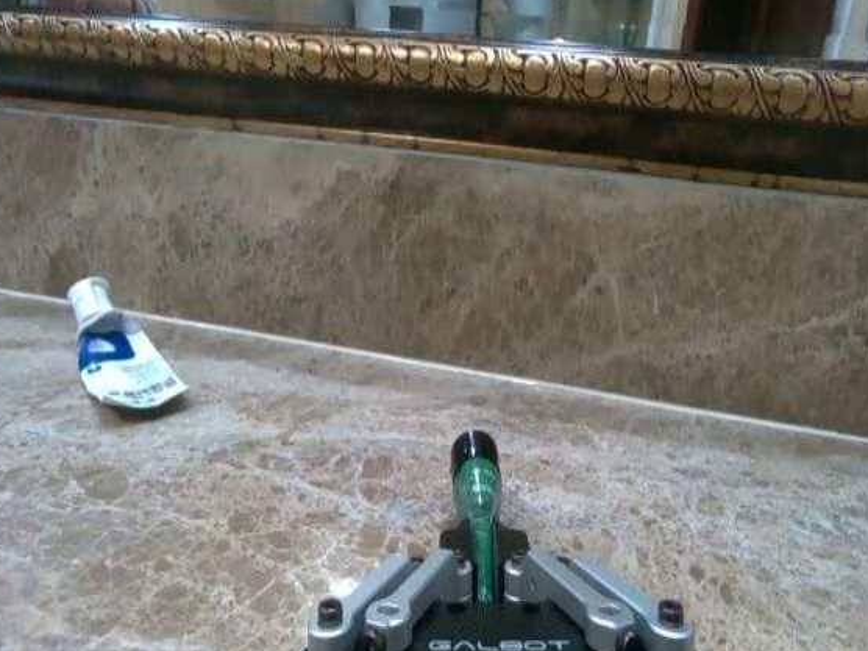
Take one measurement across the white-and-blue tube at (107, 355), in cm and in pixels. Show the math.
Real size: about 5.8 cm
Edges: (80, 377), (141, 329)
Size in pixels = sqrt((141 - 80)^2 + (377 - 329)^2) = 78 px
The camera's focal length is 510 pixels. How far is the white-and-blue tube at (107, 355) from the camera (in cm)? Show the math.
Depth = focal length * real size / size in pixels = 510 * 5.8 / 78 = 37.9 cm
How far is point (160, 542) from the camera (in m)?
0.232
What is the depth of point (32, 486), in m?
0.256
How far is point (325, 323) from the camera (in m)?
0.421
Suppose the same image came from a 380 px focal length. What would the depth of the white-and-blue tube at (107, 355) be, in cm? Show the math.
Depth = focal length * real size / size in pixels = 380 * 5.8 / 78 = 28.3 cm
